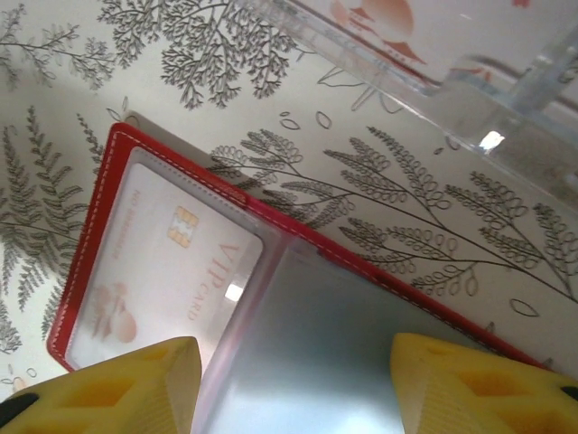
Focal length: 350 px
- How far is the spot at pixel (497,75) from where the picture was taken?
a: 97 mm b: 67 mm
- b: 67 mm
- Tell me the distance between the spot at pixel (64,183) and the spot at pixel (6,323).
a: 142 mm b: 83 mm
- b: 83 mm
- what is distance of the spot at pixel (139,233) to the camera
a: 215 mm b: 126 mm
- b: 126 mm
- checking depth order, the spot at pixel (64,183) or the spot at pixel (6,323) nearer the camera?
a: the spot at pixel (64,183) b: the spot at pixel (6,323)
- a: the spot at pixel (64,183)
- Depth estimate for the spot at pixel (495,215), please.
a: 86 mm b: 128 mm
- a: 86 mm
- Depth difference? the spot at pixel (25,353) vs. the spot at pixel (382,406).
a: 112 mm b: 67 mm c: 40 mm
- b: 67 mm
